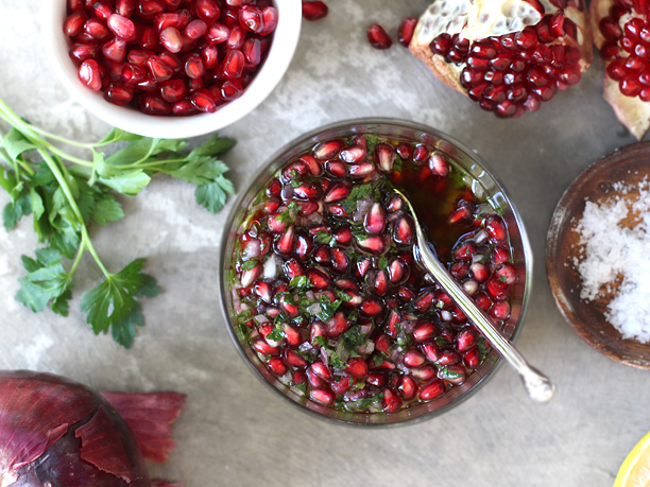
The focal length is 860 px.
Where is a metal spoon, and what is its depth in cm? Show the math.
Location: (477, 316)
Opposite edges: (394, 189), (547, 401)
Apparent size = sqrt((547 - 394)**2 + (401 - 189)**2) = 261 px
Real size ~ 8.6 cm
Distance = focal length * real size / apparent size = 860 * 8.6 / 261 = 28.3 cm
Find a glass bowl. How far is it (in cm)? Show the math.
Location: (479, 191)
Opposite edges: (222, 299), (522, 223)
Apparent size = sqrt((522 - 222)**2 + (299 - 223)**2) = 309 px
Real size ~ 10.8 cm
Distance = focal length * real size / apparent size = 860 * 10.8 / 309 = 30.1 cm
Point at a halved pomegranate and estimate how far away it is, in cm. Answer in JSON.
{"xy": [648, 38], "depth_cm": 31.4}
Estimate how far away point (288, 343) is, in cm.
29.7
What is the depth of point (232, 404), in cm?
34.1
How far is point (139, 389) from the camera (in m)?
0.342
